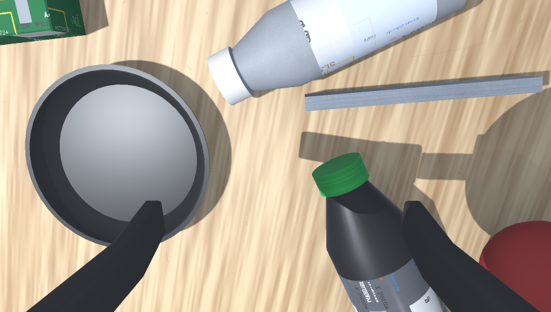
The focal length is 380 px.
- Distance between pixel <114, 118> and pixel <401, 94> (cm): 17.8
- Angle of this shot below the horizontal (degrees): 76
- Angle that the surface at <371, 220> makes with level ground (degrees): 29
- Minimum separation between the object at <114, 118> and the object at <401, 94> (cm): 6.2
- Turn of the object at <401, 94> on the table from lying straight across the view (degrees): 5
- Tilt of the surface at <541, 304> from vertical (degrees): 53
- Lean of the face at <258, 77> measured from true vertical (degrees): 55
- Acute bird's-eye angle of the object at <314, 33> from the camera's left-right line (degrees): 26
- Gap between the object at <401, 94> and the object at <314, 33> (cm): 0.6
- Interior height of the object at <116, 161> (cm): 1.6
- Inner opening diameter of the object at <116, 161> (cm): 11.2
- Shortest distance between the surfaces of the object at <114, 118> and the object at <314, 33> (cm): 2.4
